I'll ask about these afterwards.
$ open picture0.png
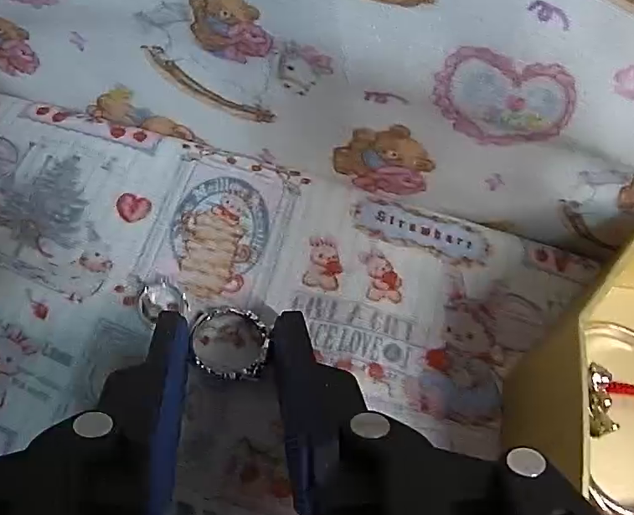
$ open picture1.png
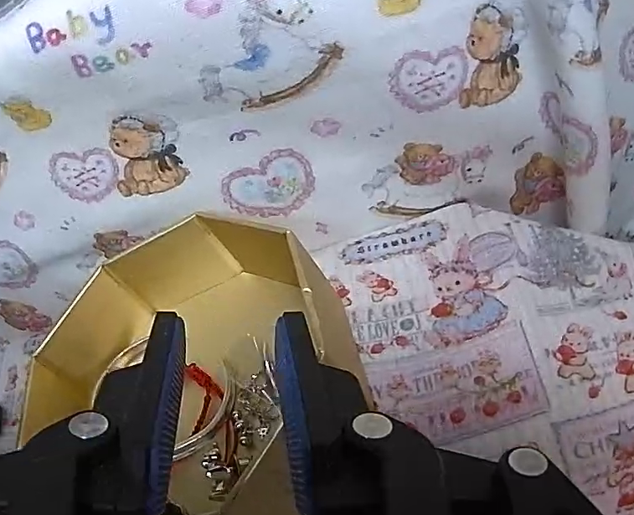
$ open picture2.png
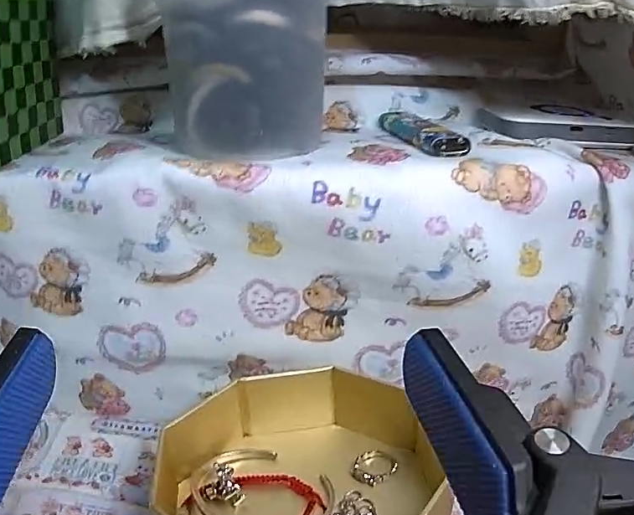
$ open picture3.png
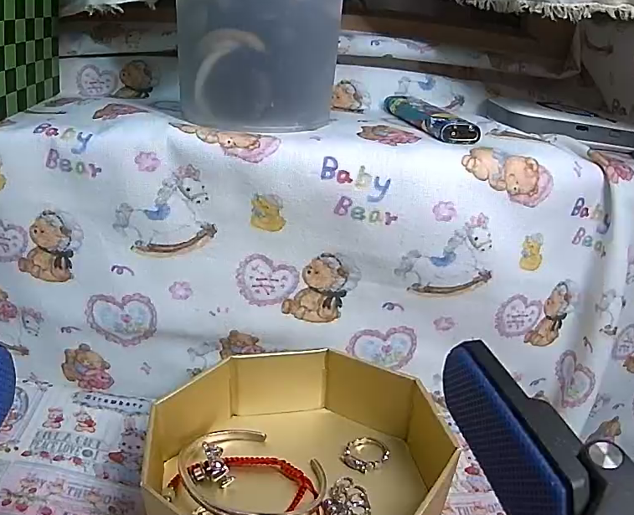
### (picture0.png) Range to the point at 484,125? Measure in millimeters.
Roughly 126 mm from the viewpoint.

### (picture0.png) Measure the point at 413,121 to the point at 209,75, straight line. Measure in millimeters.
I'd say 57 mm.

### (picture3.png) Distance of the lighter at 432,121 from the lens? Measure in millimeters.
Around 245 mm.

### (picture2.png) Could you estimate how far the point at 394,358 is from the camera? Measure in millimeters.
The point at 394,358 sits about 263 mm away.

